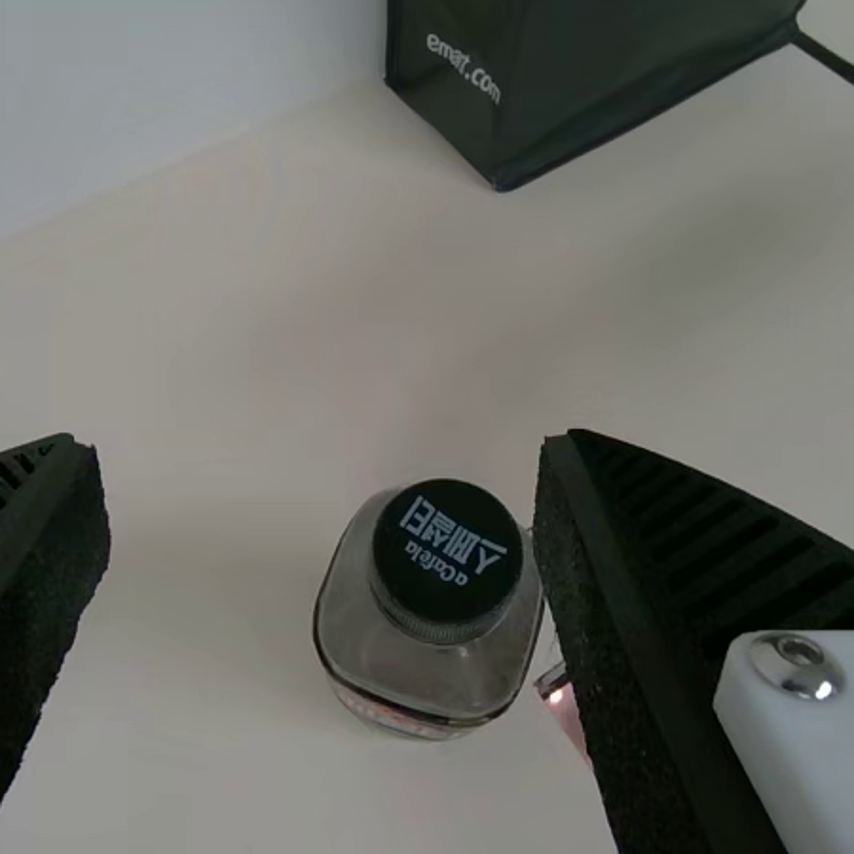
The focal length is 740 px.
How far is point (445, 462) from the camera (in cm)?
37.6
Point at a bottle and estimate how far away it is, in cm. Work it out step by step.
Location: (427, 657)
Edge pixels: (327, 572), (536, 641)
Apparent size = √((536 − 327)² + (641 − 572)²) = 220 px
True size ≈ 6.3 cm
Depth = focal length × true size / apparent size = 740 × 6.3 / 220 = 21.2 cm
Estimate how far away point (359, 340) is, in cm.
41.0
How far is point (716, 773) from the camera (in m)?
0.064
